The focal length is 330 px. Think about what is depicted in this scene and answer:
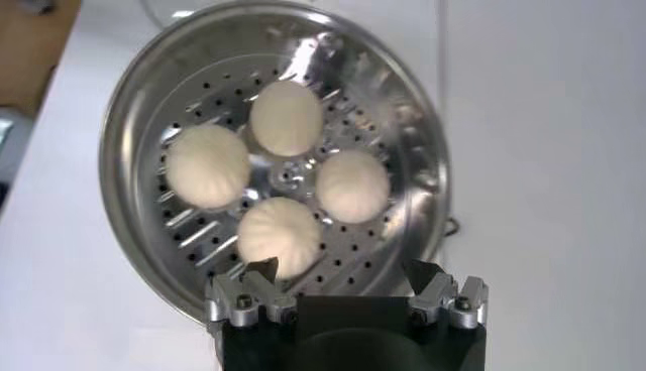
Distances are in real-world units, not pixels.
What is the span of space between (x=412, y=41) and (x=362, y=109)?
0.344 m

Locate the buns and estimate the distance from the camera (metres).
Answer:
(288,123), 0.318 metres

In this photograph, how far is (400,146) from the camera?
365mm

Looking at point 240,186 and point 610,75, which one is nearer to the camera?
point 240,186

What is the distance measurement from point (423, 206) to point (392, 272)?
76 mm

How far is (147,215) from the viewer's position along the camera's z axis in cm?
29.5

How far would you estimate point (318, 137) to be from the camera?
343 mm

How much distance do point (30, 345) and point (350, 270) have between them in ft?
1.204

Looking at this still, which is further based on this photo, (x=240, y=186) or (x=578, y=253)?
(x=578, y=253)

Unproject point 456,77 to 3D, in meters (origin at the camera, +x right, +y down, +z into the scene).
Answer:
(0.236, -0.199, 0.597)

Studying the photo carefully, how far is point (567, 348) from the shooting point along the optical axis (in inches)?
20.31

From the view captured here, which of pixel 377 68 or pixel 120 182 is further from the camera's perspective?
pixel 377 68

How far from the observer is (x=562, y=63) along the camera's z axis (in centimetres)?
68.1

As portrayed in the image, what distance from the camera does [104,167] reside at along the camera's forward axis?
0.786 feet

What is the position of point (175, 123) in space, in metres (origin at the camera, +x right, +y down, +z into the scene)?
(-0.149, -0.063, 0.324)

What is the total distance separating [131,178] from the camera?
0.280 metres

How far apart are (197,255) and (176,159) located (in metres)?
0.091

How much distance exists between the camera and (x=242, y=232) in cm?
29.3
